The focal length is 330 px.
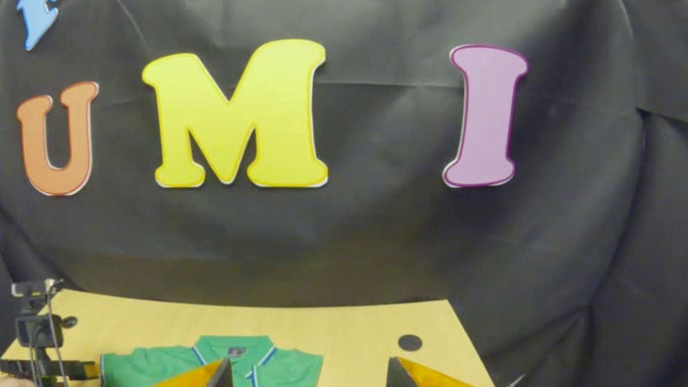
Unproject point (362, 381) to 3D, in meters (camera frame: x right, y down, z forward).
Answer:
(0.046, 0.406, 0.511)

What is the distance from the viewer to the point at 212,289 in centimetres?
68.4

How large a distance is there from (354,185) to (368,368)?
1.364 ft

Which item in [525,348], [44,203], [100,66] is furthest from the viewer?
[525,348]

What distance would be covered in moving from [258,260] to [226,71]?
1.468ft

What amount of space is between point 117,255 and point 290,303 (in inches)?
18.21

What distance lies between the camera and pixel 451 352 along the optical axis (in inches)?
22.97

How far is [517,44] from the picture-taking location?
498mm

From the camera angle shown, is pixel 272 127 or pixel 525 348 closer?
pixel 272 127

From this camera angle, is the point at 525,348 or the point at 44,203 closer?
the point at 44,203

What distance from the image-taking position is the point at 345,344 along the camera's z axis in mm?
614

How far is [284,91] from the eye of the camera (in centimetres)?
53.8

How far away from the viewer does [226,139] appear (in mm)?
561

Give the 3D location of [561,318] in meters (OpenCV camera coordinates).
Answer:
(0.587, 0.343, 0.623)

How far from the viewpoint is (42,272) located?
617 mm

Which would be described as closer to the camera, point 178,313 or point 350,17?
point 350,17

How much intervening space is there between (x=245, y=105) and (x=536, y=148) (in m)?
0.580

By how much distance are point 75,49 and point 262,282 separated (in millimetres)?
793

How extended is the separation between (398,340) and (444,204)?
0.353m

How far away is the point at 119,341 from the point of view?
0.520 m

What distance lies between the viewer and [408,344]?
2.022ft

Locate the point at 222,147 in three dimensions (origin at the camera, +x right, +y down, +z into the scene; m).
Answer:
(-0.227, -0.103, 0.566)

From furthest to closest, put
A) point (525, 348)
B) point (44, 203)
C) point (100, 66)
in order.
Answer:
point (525, 348)
point (44, 203)
point (100, 66)
